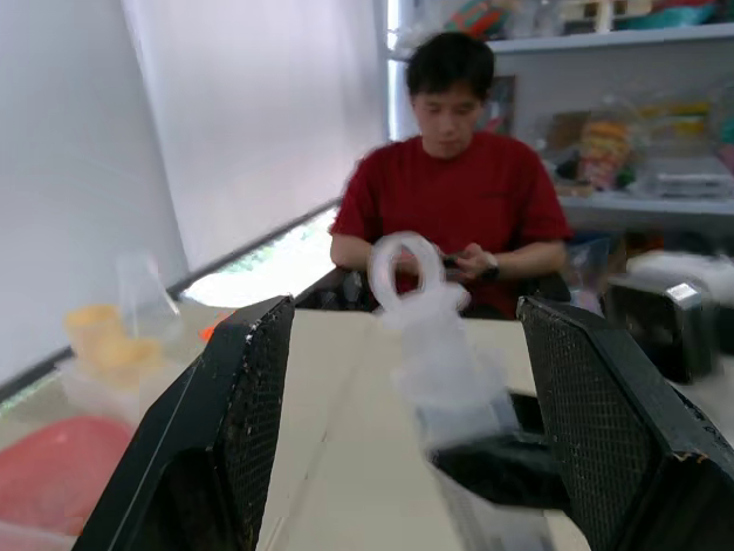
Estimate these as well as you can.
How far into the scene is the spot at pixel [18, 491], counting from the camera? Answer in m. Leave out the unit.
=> 0.368
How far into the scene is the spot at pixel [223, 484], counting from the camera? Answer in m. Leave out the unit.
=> 0.062
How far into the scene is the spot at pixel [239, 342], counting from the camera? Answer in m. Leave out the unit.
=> 0.074
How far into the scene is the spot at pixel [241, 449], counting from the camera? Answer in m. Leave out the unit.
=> 0.067
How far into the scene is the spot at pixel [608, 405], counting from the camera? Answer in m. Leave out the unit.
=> 0.070
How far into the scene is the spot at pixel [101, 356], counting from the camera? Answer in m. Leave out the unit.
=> 0.466
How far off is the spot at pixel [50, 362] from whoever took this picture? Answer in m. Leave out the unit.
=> 0.687
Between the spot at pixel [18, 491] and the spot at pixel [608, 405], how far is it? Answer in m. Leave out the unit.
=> 0.464
